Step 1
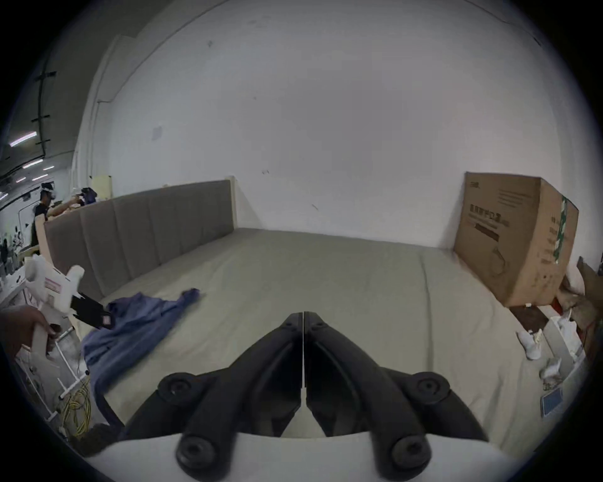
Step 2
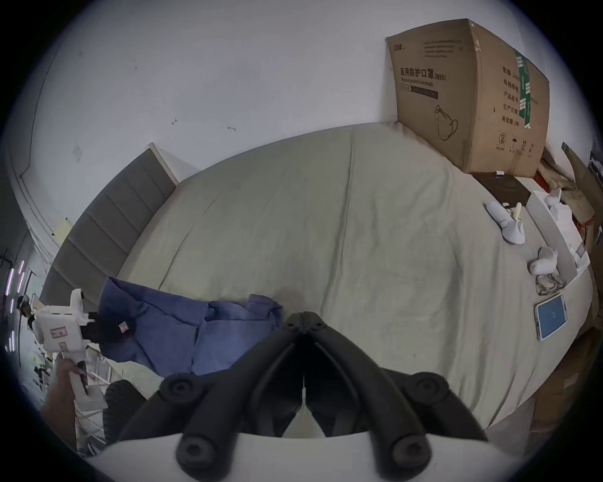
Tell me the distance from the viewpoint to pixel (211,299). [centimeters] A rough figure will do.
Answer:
Roughly 33 centimeters.
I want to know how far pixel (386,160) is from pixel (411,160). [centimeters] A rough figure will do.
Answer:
Roughly 8 centimeters.
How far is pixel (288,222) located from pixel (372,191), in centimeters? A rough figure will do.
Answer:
Roughly 22 centimeters.
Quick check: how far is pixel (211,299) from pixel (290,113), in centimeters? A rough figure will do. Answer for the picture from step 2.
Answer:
Roughly 93 centimeters.
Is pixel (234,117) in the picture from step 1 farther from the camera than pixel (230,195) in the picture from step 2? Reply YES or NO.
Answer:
YES.
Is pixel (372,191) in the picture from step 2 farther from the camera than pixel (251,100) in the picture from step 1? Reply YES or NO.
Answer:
NO.
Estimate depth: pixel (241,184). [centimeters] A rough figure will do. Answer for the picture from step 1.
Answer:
Roughly 116 centimeters.
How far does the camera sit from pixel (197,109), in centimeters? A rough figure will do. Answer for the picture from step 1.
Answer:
Roughly 105 centimeters.
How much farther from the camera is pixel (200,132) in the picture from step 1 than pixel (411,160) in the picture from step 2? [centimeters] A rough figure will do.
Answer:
66 centimeters.
